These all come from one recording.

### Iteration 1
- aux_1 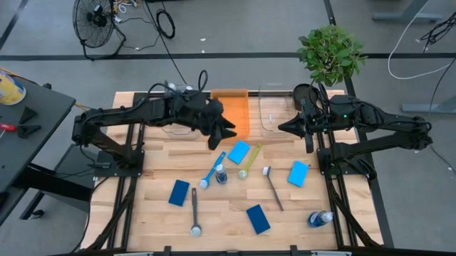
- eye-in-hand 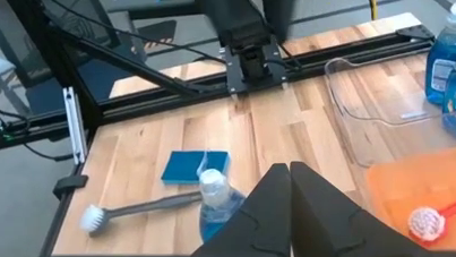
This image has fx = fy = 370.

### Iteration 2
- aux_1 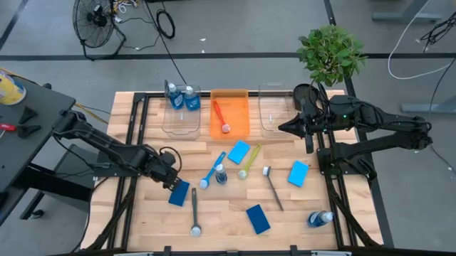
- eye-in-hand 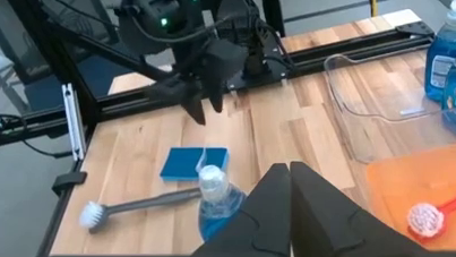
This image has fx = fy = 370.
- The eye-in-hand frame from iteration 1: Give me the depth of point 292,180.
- 0.090m
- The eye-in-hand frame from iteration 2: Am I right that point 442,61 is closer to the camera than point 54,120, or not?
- Yes
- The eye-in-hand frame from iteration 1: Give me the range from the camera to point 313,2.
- 3.042m
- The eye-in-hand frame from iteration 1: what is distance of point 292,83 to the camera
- 0.766m
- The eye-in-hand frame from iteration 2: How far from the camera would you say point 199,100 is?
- 0.556m
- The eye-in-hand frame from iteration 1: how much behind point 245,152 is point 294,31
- 2.061m
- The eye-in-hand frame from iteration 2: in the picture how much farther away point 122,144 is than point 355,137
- 0.147m
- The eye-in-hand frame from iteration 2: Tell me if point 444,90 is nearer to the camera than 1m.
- Yes
